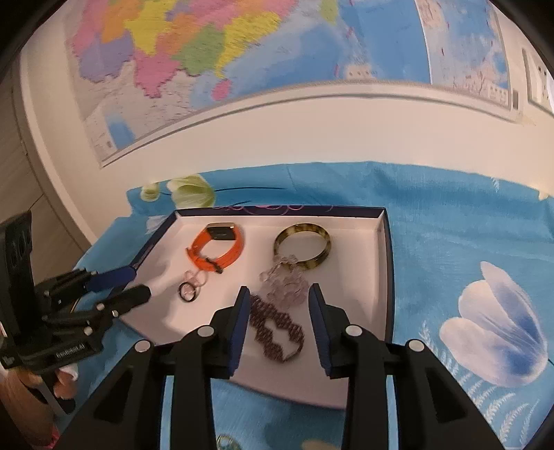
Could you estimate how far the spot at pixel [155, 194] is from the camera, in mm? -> 419
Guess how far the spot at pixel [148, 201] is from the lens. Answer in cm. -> 44.0
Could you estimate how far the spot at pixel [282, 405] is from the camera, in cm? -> 11.1
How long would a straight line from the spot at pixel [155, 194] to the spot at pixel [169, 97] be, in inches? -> 8.7
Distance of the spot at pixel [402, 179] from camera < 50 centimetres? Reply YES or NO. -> YES
